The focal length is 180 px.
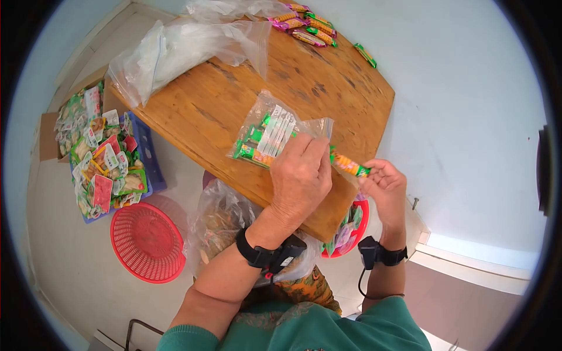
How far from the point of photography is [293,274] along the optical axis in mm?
305

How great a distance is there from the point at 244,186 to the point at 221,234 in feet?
0.30

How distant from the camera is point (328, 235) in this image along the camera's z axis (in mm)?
351

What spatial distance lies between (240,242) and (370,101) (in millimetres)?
431

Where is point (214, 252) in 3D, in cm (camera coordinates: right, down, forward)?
(-10.6, 13.8, 26.8)

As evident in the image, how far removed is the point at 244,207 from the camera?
315 millimetres

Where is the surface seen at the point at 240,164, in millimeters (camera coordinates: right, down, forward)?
(-61, -11, 297)

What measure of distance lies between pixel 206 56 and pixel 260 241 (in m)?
0.32

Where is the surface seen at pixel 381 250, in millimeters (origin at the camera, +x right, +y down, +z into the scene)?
(203, 155, 285)

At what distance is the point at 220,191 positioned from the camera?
13.67 inches

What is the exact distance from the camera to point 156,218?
65.3 centimetres

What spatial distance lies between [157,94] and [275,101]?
8.59 inches

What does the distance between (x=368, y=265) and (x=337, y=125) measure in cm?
30.1

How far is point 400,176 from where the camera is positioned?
0.814 feet

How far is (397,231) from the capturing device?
25.7cm

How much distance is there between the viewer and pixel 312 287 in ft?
1.09

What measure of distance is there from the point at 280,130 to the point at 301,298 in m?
0.36

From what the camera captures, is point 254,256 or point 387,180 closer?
point 254,256

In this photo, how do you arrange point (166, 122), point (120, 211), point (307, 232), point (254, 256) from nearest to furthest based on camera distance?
point (254, 256), point (166, 122), point (307, 232), point (120, 211)

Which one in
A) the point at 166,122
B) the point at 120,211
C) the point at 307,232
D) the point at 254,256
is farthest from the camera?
the point at 120,211

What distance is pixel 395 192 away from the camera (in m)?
0.25
